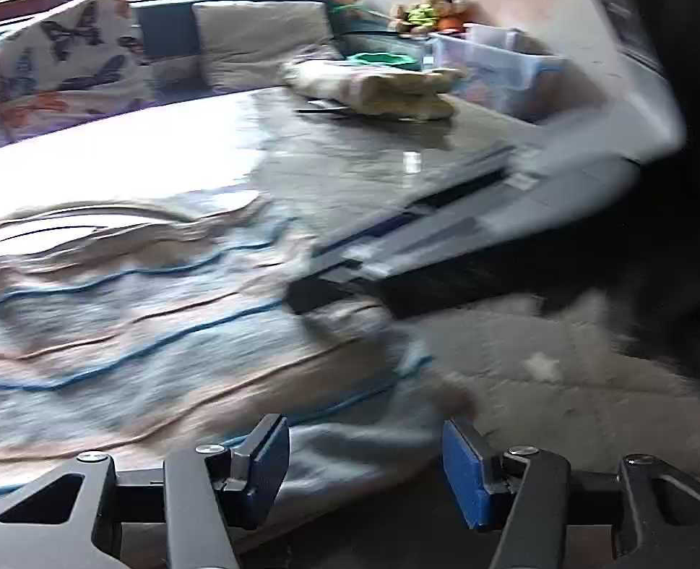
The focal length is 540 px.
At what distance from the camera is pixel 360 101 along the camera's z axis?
1.856 feet

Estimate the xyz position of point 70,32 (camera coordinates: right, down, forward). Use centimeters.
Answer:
(-98.0, -88.0, 154.2)

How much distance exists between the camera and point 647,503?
0.073 m

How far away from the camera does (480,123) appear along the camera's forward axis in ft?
2.038

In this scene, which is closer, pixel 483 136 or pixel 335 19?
pixel 483 136

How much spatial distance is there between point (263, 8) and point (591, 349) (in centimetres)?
214.3

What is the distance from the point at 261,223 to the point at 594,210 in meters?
0.214

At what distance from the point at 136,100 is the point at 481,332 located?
182.6cm

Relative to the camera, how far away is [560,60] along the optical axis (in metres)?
1.727

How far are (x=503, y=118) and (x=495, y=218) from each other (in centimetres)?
56.5

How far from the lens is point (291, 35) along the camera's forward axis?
206.5cm

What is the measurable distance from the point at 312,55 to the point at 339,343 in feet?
6.830

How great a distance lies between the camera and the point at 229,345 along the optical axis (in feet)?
0.701

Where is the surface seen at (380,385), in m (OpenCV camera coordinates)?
(0.011, 0.038, 0.199)

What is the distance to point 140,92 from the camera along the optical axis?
1.754m

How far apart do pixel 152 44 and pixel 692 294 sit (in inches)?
83.81

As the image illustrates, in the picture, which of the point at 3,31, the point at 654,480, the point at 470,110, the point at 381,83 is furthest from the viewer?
the point at 3,31

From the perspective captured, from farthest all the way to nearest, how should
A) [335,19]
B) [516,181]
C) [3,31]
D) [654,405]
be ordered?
[335,19] → [3,31] → [654,405] → [516,181]

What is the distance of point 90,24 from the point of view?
1.581 metres

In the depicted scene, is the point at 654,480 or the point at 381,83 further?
the point at 381,83

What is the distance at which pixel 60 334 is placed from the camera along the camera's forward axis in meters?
0.221

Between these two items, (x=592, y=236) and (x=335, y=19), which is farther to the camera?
(x=335, y=19)

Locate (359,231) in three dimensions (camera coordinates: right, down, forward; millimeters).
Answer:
(4, -20, 204)
